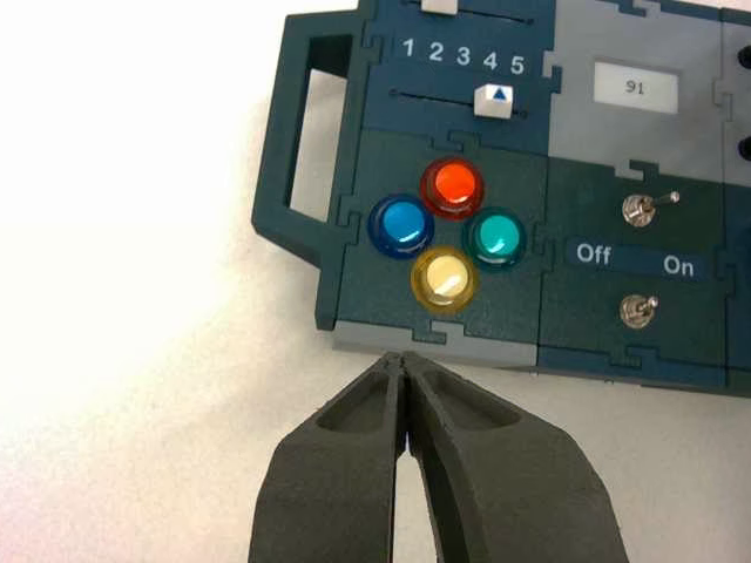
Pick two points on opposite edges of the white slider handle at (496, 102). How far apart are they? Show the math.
Actual span ≈ 1.8 cm
Edge pixels: (474, 102), (512, 102)
Span in the image = 512 - 474 = 38 px
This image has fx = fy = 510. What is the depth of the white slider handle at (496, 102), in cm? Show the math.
Depth = focal length * actual span / span in the image = 510 * 1.8 / 38 = 24.2 cm
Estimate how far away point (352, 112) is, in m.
0.260
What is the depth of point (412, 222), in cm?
24.4
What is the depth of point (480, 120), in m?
0.266
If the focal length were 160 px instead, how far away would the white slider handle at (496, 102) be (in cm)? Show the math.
Depth = focal length * actual span / span in the image = 160 * 1.8 / 38 = 7.6 cm
